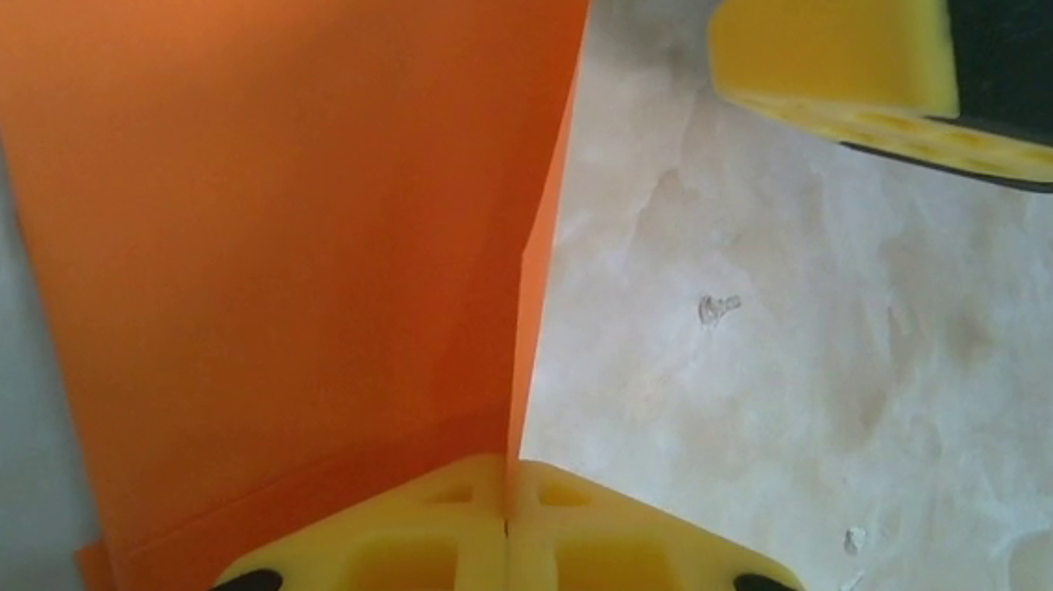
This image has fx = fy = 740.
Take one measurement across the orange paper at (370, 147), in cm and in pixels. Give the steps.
Actual size: about 8.9 cm
Endpoints: (20, 223), (566, 106)
Size in the image = sqrt((566 - 20)^2 + (223 - 106)^2) = 558 px
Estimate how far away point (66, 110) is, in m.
0.089
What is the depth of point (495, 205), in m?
0.125
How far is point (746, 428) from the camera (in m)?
0.156
